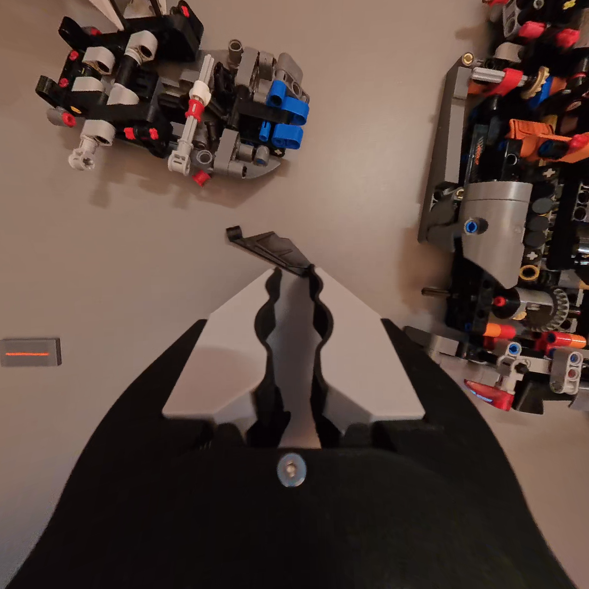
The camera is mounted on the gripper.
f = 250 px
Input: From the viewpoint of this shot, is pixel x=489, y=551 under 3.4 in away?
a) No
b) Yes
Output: b
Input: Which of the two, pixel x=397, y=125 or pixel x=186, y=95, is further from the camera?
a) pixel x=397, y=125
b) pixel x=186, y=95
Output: a
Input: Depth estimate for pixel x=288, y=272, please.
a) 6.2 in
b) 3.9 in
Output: a
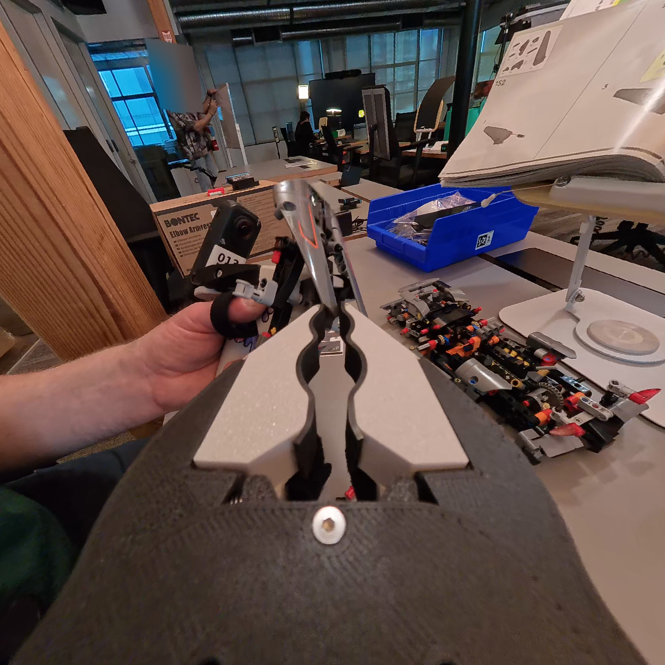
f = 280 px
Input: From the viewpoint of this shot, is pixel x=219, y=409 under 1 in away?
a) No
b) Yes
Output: a
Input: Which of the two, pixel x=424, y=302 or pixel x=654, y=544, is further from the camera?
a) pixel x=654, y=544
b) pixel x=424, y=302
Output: b
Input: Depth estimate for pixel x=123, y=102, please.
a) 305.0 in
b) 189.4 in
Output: b
